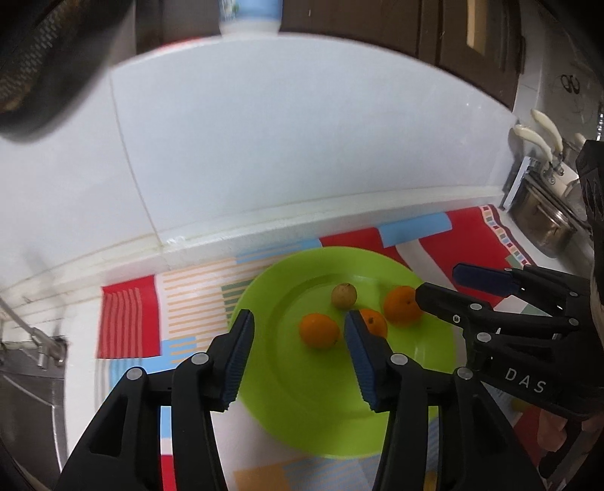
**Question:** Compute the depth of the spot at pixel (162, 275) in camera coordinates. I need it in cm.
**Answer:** 23.9 cm

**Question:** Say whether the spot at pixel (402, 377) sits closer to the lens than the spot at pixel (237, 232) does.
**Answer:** yep

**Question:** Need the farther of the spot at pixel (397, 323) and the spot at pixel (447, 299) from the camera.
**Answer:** the spot at pixel (397, 323)

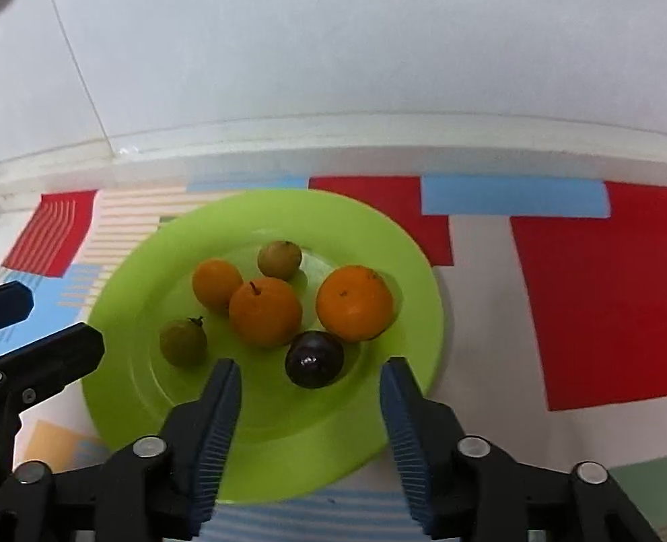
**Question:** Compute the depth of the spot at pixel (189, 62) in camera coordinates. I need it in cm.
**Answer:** 27.0 cm

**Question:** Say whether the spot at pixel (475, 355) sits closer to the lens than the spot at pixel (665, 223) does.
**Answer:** yep

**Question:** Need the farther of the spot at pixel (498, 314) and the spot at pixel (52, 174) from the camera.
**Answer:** the spot at pixel (52, 174)

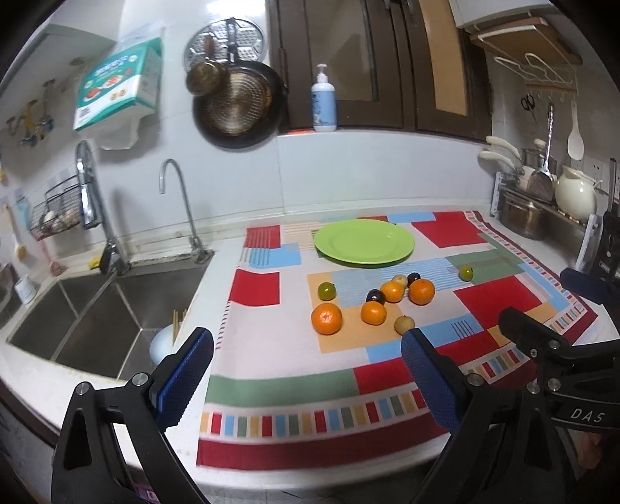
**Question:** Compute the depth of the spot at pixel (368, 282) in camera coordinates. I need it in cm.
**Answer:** 39.9 cm

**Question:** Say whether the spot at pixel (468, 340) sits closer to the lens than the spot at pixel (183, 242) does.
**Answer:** yep

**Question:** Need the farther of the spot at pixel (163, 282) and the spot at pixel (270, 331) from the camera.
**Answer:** the spot at pixel (163, 282)

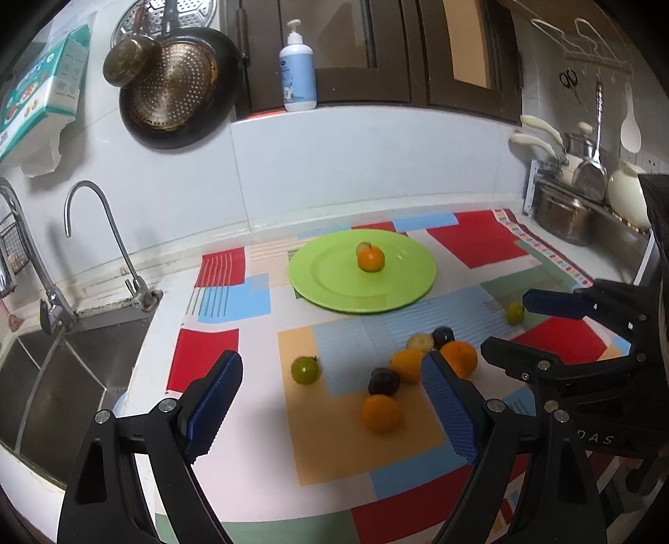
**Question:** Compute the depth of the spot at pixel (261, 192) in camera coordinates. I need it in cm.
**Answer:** 43.2 cm

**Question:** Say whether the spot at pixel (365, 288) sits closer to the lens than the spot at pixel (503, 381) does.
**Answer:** nope

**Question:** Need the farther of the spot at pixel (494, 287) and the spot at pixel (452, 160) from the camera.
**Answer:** the spot at pixel (452, 160)

